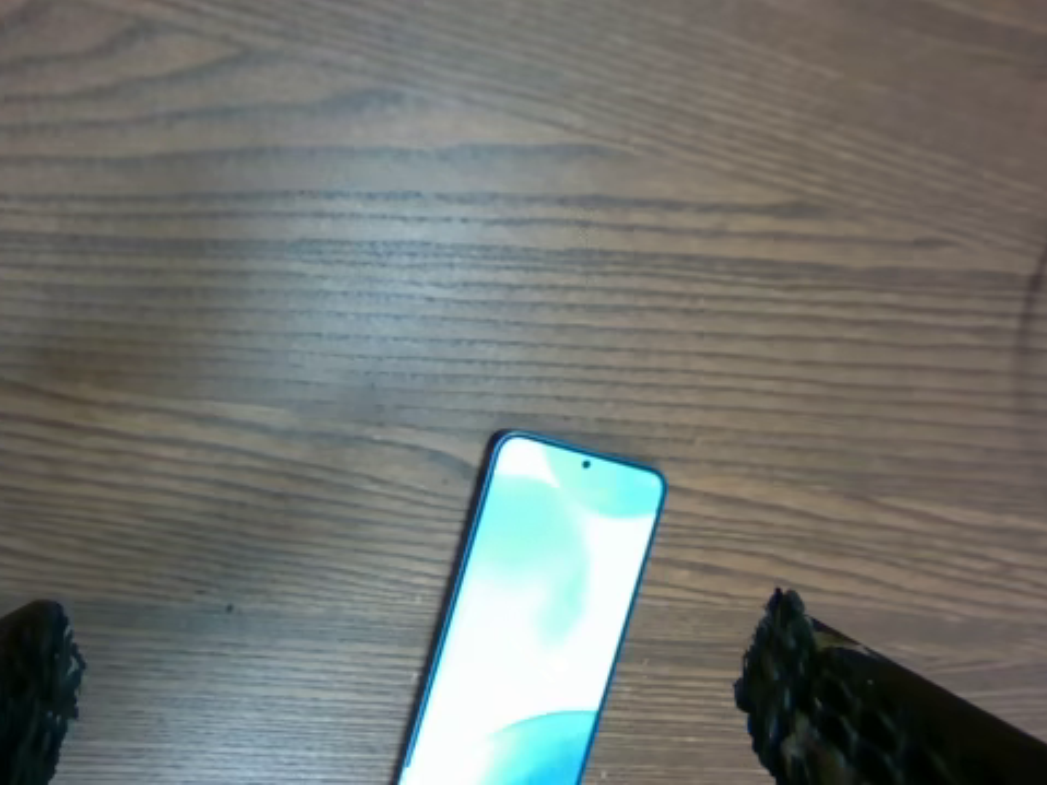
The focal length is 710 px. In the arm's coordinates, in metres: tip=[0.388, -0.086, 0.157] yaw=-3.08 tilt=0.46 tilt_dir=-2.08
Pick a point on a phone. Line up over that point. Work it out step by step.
Phone: at (567, 504)
Going straight down, the gripper lands at: (302, 455)
Gap right in the picture ≈ 0.099 m
Gap up in the picture ≈ -0.020 m
Picture right, in the arm's axes = (cos(yaw), sin(yaw)) = (cos(-3.08), sin(-3.08)) = (-0.998, -0.062)
Picture up, in the arm's axes = (-sin(yaw), cos(yaw)) = (0.062, -0.998)
Move = gap right × picture right + gap up × picture up = 0.099 × (-0.998, -0.062) + (-0.020) × (0.062, -0.998) = (-0.100, 0.014) m
Target = tip + move = (0.388, -0.086) + (-0.100, 0.014) = (0.288, -0.072) m
Distance to move = √((-0.100)² + 0.014²) = 0.101 m
Lined up to begin with (within 0.02 m)? 0.101 ≥ 0.02, so no
